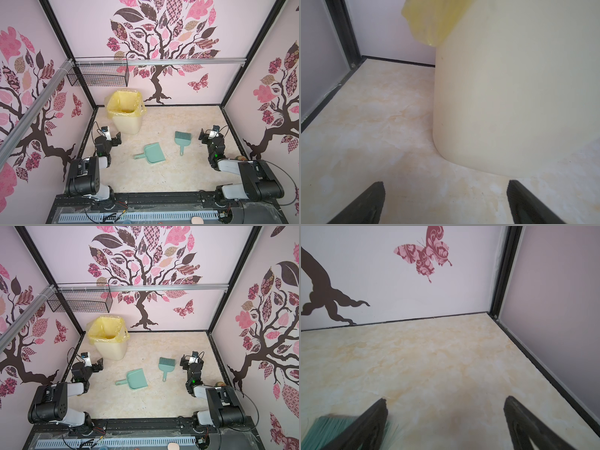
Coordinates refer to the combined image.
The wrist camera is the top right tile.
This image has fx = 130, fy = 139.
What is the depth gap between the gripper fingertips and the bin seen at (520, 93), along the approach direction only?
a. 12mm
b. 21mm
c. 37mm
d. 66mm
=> c. 37mm
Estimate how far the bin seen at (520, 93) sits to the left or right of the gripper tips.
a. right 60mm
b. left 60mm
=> a. right 60mm
